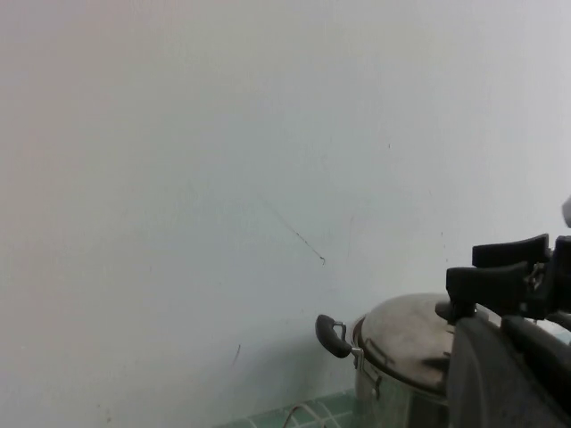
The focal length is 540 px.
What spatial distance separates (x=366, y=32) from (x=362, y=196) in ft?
0.614

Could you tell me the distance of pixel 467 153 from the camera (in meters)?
0.709

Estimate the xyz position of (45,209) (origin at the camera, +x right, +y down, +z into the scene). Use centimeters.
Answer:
(-21.7, -1.1, 49.9)

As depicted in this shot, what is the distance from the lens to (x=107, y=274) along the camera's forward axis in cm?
54.3

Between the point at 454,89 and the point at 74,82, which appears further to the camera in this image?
the point at 454,89

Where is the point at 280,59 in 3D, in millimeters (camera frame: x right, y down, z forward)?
(-2, -167, 556)

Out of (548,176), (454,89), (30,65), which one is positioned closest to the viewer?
(30,65)

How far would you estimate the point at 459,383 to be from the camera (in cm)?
10.7

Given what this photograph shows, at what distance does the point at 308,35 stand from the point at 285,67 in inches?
1.62

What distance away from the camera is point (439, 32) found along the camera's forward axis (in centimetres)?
63.1

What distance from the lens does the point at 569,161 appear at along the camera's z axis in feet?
2.668

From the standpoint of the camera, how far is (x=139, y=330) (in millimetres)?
577

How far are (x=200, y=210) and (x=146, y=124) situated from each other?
105 mm

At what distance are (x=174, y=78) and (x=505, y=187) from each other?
490 mm

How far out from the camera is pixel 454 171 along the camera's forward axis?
0.707 meters

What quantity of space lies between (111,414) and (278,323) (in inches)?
8.27

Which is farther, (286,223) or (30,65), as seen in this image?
(286,223)

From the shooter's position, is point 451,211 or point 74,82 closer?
point 74,82

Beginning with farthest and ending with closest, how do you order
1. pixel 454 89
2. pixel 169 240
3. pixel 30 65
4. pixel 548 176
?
pixel 548 176 → pixel 454 89 → pixel 169 240 → pixel 30 65

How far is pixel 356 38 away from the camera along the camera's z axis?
586 mm

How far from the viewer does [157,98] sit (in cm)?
51.5

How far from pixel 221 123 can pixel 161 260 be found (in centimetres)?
15.6

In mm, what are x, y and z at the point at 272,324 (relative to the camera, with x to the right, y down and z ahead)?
(-12, 125, 650)
